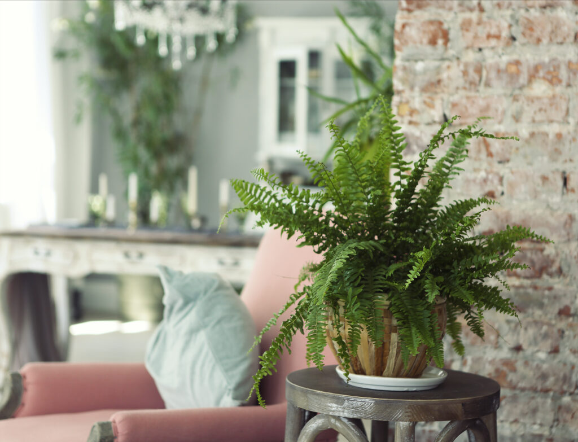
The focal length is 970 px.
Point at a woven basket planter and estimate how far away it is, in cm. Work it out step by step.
Position in the image: (386, 351)
Endpoints: (332, 351), (442, 336)
Size in the image = sqrt((442 - 332)^2 + (351 - 336)^2) = 111 px
Actual size ≈ 22.4 cm
Depth = focal length * actual size / size in the image = 970 * 22.4 / 111 = 195.7 cm
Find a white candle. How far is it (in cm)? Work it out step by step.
Position in the image: (192, 191)
Endpoints: (191, 214), (192, 166)
Size in the image = sqrt((192 - 191)^2 + (214 - 166)^2) = 48 px
Actual size ≈ 23.3 cm
Depth = focal length * actual size / size in the image = 970 * 23.3 / 48 = 470.9 cm
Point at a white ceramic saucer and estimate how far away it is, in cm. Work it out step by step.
Position in the image: (398, 382)
Endpoints: (343, 379), (445, 378)
Size in the image = sqrt((445 - 343)^2 + (379 - 378)^2) = 102 px
Actual size ≈ 20.5 cm
Depth = focal length * actual size / size in the image = 970 * 20.5 / 102 = 195.0 cm
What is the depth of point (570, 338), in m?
2.276
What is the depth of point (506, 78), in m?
2.308
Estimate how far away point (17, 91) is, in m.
6.073
